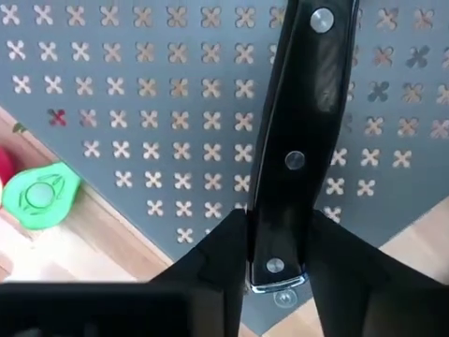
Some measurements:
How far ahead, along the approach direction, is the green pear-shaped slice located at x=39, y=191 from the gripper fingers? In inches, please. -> Approximately 5.0 in.
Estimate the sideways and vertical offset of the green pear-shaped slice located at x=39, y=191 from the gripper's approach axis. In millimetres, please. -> Shift 180 mm left and 47 mm down.
